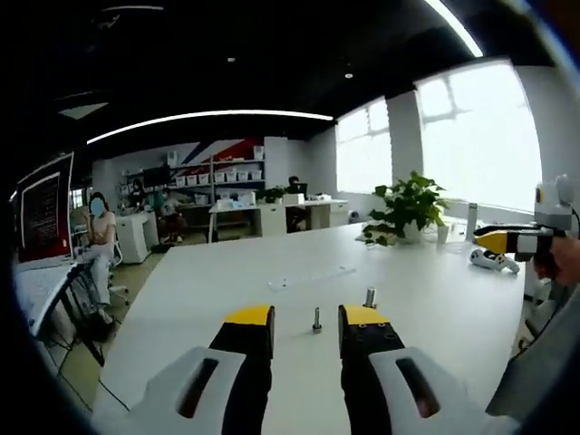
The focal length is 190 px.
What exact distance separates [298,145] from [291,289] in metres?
5.936

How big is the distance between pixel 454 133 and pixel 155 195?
5.603 meters

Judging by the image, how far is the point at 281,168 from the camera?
5631mm

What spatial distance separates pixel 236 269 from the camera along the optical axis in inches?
25.18

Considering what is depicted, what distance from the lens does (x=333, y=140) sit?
15.547 feet

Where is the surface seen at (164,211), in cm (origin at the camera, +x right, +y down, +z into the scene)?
(-316.4, -20.3, 354.6)

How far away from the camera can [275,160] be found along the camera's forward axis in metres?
5.526

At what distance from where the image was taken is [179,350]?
24.2 centimetres

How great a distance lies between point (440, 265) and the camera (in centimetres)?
54.9

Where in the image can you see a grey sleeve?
(544,362)

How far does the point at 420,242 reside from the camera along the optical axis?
2.742 feet

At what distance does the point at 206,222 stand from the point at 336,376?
208.16 inches

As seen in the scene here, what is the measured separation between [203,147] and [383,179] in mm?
4797

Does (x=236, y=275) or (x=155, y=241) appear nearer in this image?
(x=236, y=275)

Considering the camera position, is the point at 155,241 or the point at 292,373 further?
the point at 155,241

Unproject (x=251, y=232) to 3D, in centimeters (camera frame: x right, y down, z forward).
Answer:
(-115.7, 27.3, 423.3)

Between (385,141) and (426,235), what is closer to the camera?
(426,235)

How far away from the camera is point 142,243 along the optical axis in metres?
2.627
